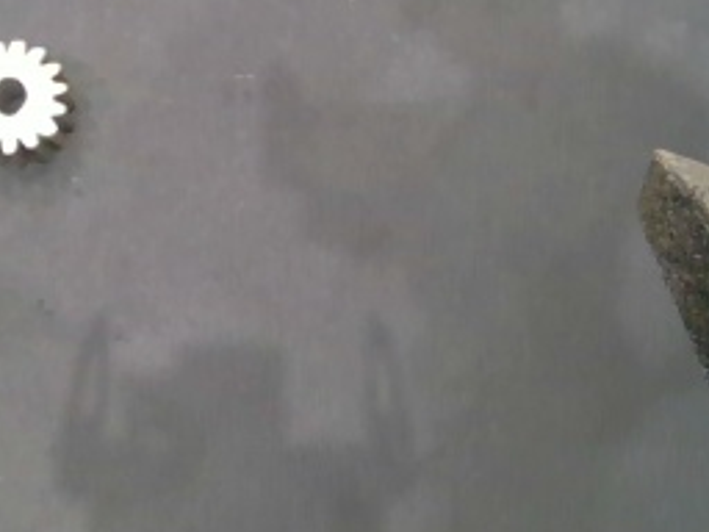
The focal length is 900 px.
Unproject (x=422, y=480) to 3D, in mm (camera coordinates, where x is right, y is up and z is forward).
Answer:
(23, -80, 348)

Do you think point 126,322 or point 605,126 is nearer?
point 126,322

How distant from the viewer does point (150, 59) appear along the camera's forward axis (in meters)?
0.342

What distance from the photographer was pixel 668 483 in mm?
361

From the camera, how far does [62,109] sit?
313 millimetres

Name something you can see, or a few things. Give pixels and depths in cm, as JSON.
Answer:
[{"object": "smaller gear", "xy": [9, 95], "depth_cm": 32.3}]

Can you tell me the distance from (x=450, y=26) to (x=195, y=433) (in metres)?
0.186

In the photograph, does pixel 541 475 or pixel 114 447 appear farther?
pixel 541 475

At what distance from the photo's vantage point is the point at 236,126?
34.6 cm

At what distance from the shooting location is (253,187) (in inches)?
13.60

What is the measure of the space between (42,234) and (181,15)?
102 millimetres

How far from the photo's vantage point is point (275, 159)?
0.347m

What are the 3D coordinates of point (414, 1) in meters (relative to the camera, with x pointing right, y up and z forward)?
(0.022, 0.105, 0.359)

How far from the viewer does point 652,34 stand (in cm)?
37.1

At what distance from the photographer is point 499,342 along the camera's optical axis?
13.99 inches

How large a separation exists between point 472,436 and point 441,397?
1.8 centimetres

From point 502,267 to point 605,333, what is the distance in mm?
46

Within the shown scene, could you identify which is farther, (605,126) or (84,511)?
(605,126)
